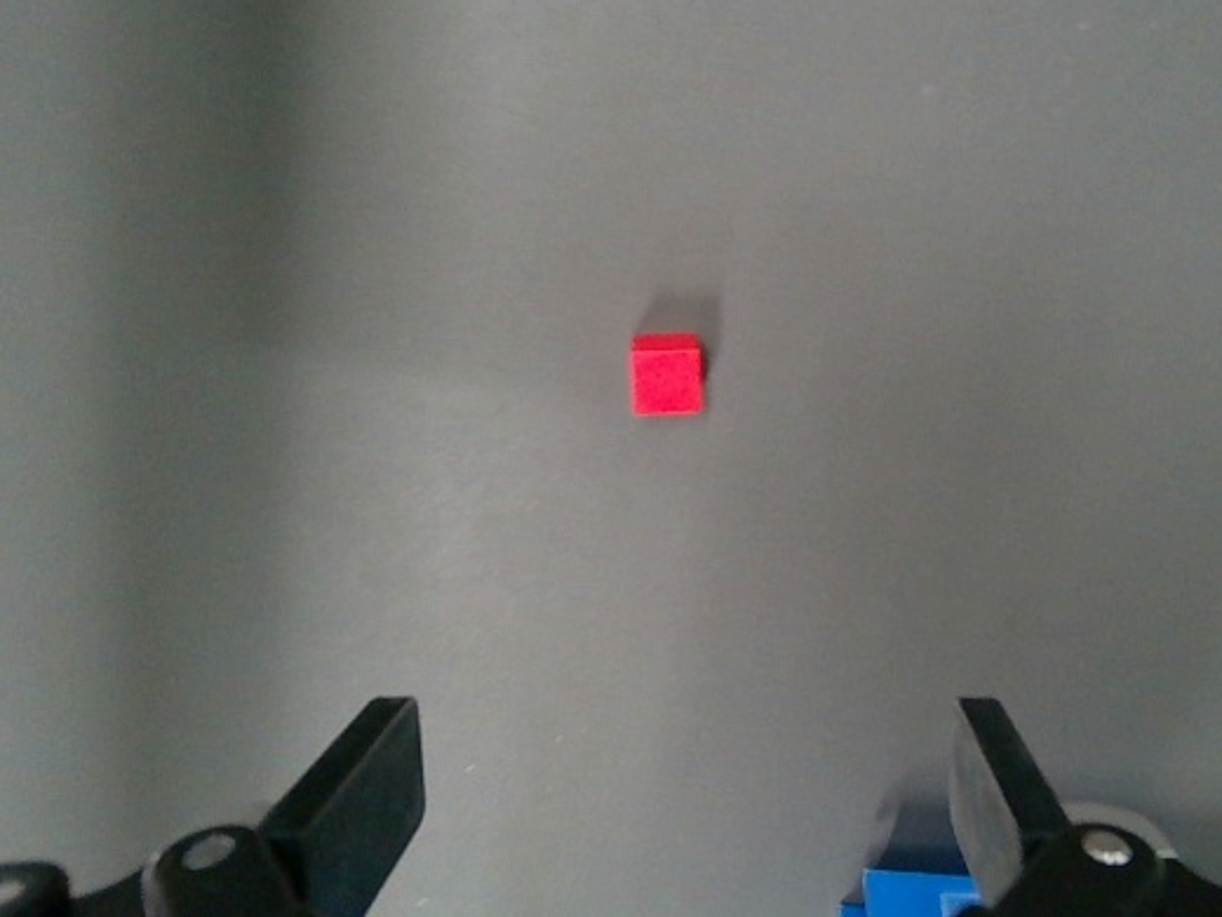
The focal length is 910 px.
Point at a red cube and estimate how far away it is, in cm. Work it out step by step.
Position in the image: (663, 360)
Edges: (667, 335), (667, 415)
Size in the image = 415 - 335 = 80 px
Real size: about 4.2 cm
Depth = focal length * real size / size in the image = 910 * 4.2 / 80 = 47.8 cm
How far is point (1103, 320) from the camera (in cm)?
52.3
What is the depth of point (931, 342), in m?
0.521
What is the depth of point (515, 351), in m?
0.507
